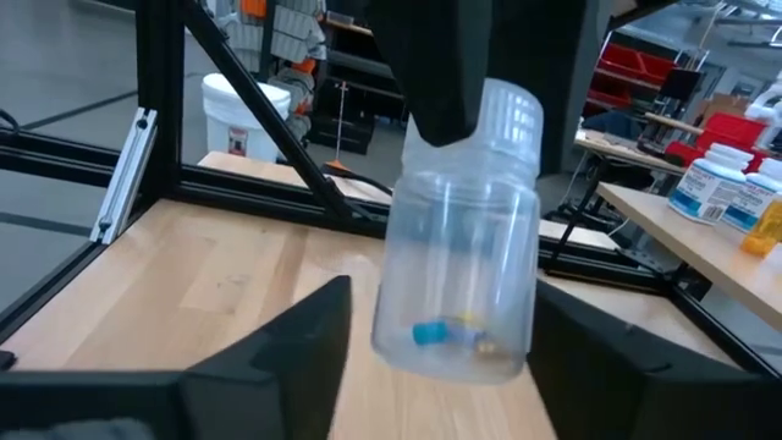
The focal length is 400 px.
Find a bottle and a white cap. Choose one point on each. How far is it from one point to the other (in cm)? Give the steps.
Bottle: at (452, 328), depth ≈ 7.7 cm
White cap: at (742, 157), depth ≈ 42.3 cm
Offset in the image plane ≈ 37.8 cm
Depth offset = 42.3 − 7.7 = 34.6 cm
Distance = √(offset in the image plane² + depth offset²) = √(37.8² + 34.6²) = 51.2 cm
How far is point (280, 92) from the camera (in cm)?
213.8
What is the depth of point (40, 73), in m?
2.851
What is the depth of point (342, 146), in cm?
340.1
